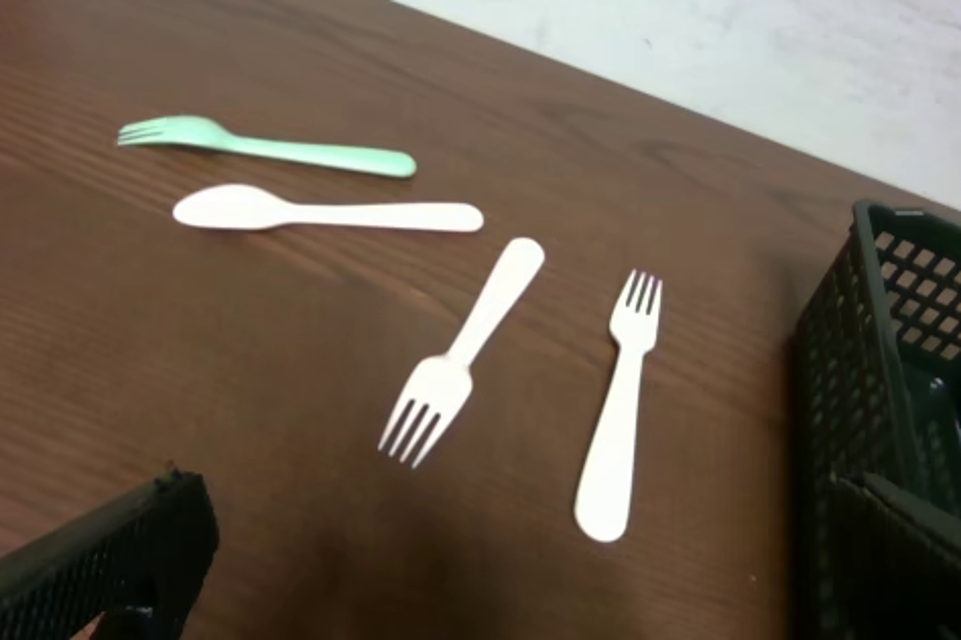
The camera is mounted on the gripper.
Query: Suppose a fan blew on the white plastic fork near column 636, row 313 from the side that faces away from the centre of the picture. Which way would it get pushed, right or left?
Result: left
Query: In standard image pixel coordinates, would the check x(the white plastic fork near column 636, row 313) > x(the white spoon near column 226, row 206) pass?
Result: yes
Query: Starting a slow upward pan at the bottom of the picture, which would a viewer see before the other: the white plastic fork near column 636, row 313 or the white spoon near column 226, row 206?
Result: the white plastic fork
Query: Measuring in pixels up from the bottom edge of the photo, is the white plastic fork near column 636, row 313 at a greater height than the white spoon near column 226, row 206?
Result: no
